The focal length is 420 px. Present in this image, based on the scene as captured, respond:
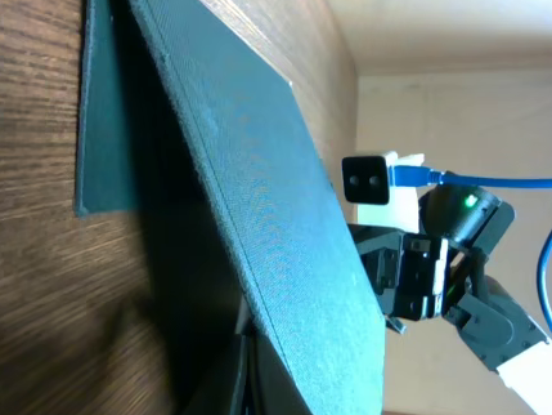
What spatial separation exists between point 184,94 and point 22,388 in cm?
8.6

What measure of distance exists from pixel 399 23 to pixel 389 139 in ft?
1.16

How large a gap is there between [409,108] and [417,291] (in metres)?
0.69

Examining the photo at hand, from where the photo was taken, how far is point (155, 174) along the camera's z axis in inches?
5.84

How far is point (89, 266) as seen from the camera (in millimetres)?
119

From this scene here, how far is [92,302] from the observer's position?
120mm

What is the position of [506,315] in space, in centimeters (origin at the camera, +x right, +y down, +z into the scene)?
(19.9, 9.3, 37.3)

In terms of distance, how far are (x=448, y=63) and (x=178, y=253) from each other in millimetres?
815

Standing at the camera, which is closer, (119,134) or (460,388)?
(119,134)

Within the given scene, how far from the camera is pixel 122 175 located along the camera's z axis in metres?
0.13

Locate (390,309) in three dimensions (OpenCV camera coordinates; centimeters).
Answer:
(8.5, 7.7, 31.8)

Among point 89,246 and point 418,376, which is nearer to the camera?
point 89,246

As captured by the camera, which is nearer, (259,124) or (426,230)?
(259,124)

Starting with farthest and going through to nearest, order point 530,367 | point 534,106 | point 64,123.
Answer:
point 534,106 > point 530,367 > point 64,123

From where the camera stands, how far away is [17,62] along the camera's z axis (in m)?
0.09

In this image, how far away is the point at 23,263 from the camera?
97 mm

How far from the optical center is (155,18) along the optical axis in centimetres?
11.9

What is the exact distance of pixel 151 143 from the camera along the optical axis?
14.4 cm

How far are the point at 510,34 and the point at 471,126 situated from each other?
0.843 feet

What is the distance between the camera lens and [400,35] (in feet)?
2.17

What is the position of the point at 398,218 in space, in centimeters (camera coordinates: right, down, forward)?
(9.7, 0.9, 34.0)

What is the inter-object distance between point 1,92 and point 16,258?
0.125 ft

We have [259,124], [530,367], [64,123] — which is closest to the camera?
[64,123]
